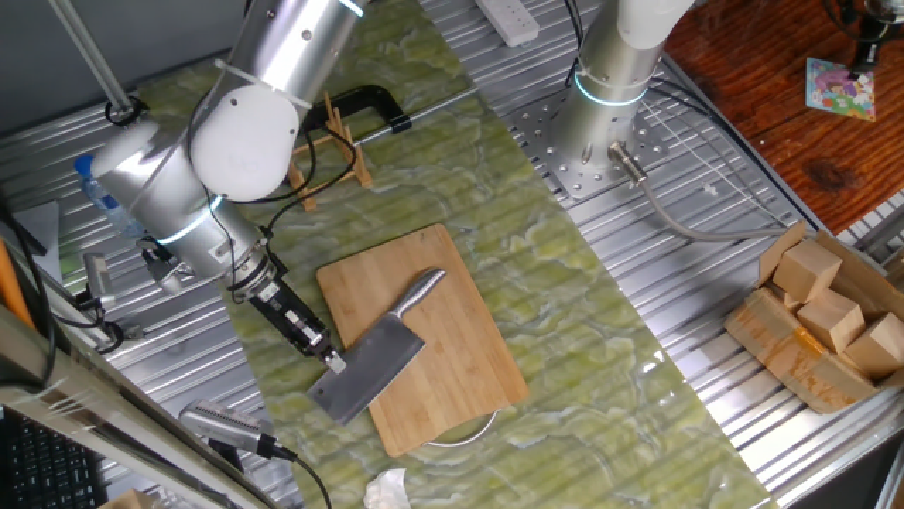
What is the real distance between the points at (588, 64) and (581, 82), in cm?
4.5
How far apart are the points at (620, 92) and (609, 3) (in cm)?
16.2
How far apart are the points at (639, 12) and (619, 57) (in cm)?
9.8
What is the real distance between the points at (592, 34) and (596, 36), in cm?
1.3
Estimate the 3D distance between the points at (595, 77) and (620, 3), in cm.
15.9
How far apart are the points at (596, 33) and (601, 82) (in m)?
0.083
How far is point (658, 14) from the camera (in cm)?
91.2
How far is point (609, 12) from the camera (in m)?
0.945
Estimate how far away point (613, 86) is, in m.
1.045
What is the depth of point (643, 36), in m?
0.948
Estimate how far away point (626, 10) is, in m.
0.899
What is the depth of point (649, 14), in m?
0.907
